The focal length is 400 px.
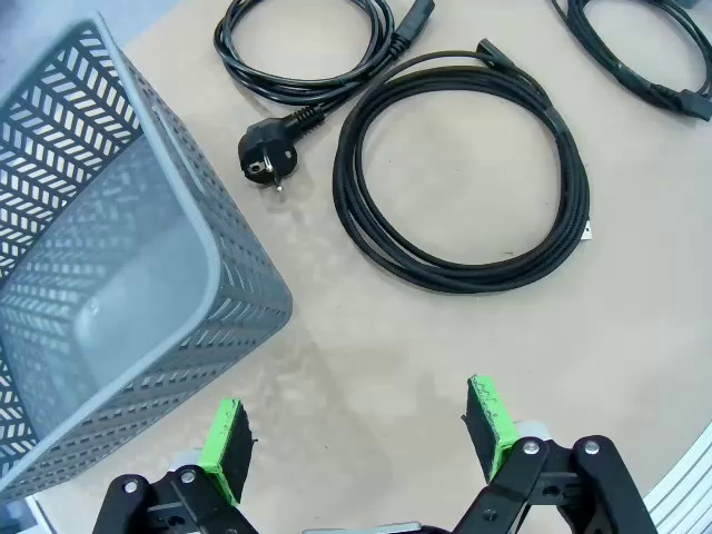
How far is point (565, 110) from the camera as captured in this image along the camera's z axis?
25.0cm

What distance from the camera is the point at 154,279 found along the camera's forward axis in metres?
0.26

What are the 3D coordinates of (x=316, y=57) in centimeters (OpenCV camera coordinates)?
(-3.6, -17.8, 27.6)

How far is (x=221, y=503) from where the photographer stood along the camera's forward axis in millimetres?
83

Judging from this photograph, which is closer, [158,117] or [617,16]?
[158,117]

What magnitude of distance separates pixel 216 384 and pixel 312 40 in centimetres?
27.0

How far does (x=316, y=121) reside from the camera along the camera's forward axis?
26.3 centimetres

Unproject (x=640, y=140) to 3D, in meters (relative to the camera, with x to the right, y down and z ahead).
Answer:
(0.213, -0.112, 0.242)

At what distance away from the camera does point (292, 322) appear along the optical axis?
252 mm

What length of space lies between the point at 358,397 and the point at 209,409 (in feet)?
0.34

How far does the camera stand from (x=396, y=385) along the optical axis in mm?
241

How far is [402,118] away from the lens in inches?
10.29

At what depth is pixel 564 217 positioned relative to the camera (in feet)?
0.74

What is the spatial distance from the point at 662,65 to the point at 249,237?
1.236 feet

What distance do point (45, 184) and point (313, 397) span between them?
272 millimetres

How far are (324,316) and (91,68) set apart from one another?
0.24 meters

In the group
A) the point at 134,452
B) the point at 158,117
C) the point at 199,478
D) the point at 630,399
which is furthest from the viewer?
the point at 134,452

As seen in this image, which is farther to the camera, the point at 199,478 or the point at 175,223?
the point at 175,223

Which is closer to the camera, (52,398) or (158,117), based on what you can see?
(158,117)

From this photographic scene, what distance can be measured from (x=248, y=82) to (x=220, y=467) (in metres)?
0.26

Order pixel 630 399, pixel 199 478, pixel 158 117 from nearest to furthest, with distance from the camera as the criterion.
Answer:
pixel 199 478
pixel 158 117
pixel 630 399

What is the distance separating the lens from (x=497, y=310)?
24.0 cm

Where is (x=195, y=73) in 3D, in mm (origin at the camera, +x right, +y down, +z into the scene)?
(-141, -179, 286)
